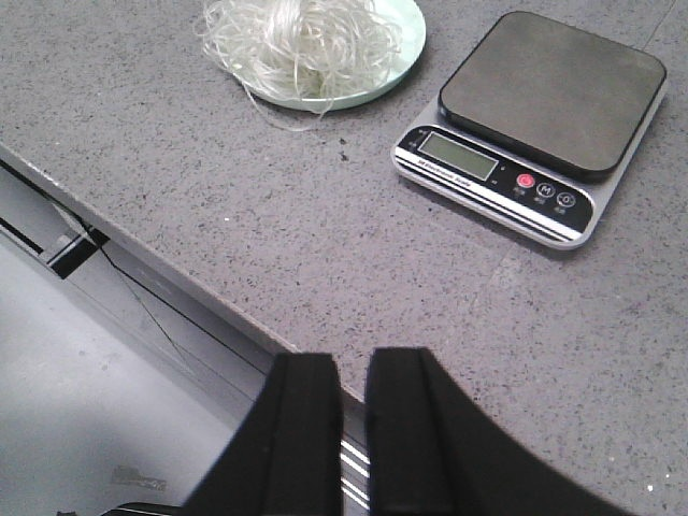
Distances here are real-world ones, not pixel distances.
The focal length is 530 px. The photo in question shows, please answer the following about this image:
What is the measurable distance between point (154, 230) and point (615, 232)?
0.323m

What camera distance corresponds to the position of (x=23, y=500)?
107.7cm

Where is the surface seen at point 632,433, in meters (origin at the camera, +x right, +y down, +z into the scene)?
(0.162, 0.105, 0.297)

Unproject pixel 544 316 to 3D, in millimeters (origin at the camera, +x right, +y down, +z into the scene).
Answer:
(129, 45, 336)

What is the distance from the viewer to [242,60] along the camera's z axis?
42.7 centimetres

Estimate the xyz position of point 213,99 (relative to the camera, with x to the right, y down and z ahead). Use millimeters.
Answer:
(-108, -124, 451)

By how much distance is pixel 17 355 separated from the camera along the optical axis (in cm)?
125.3

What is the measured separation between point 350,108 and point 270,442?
39.0 cm

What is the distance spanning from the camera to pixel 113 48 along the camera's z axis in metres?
0.490

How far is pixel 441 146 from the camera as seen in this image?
38.7 cm

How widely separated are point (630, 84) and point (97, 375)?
3.944 feet

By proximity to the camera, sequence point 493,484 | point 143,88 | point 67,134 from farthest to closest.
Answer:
point 143,88 → point 67,134 → point 493,484

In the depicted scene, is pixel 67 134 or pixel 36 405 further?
pixel 36 405

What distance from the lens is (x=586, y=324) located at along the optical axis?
33.3 cm

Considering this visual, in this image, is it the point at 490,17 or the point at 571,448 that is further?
the point at 490,17

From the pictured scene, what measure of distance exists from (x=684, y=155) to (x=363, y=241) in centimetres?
25.7

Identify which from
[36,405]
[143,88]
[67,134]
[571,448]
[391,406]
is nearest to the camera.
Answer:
[391,406]

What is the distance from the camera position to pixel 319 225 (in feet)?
1.239

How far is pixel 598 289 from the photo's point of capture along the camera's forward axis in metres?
0.346

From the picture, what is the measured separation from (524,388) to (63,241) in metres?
0.548

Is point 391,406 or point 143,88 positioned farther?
point 143,88

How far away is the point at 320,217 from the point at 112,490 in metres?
0.983

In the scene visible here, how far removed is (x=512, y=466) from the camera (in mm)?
74
